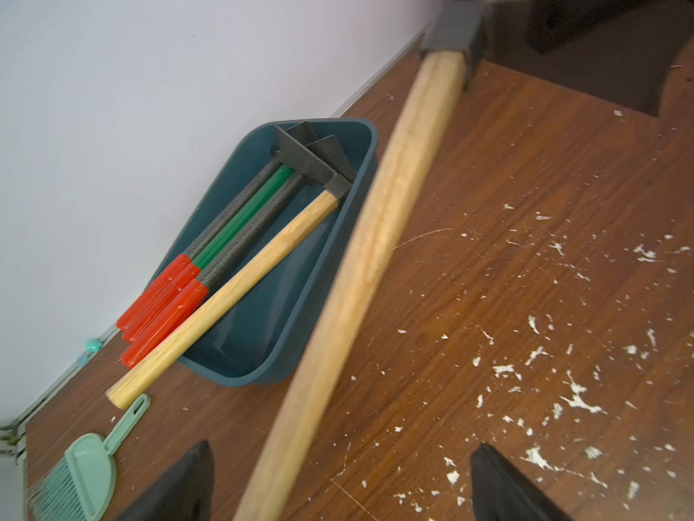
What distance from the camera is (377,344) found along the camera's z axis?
0.315 m

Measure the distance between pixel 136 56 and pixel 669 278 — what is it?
0.600 metres

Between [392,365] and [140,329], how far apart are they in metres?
0.281

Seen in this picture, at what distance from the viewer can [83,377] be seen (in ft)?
1.464

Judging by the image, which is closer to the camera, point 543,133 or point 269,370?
point 269,370

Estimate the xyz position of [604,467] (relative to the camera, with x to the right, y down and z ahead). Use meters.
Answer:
(0.193, 0.145, 0.213)

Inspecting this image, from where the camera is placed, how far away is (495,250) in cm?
32.9

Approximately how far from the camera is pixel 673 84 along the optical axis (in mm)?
364

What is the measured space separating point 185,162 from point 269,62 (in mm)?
192

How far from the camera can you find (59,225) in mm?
393

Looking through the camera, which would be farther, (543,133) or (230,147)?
(230,147)

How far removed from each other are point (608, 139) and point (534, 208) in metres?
0.117

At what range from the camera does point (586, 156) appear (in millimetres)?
352

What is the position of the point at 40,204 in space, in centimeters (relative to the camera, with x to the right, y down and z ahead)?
(-39.3, -6.7, 37.0)

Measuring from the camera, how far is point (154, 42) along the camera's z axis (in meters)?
0.371

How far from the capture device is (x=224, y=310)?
32.7 centimetres

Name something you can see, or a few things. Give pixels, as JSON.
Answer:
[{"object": "storage box", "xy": [282, 316]}, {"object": "small hoe", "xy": [374, 235]}]

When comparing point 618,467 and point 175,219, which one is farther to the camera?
point 175,219
